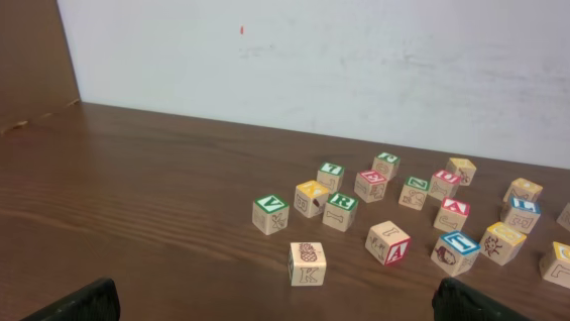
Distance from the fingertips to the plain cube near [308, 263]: 205 millimetres.
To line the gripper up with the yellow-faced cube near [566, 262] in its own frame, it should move 288 millimetres right and 139 millimetres down.
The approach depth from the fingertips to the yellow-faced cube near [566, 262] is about 181 millimetres.
